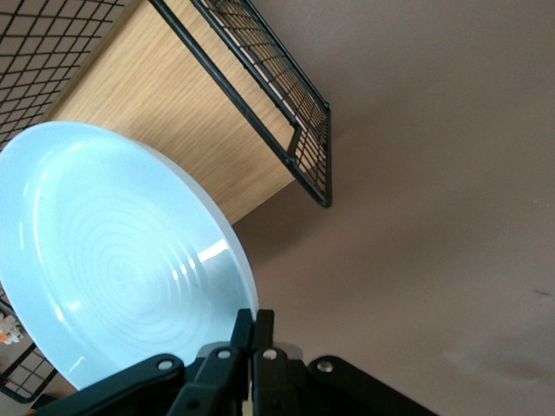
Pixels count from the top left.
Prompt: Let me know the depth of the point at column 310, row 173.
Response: 0.165 meters.

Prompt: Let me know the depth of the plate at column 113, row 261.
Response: 0.196 meters.

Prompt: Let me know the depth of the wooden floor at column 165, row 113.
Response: 0.233 meters.

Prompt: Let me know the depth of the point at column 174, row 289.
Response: 0.188 meters.

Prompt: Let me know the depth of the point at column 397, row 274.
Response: 0.462 meters.

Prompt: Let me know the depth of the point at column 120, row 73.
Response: 0.225 meters.

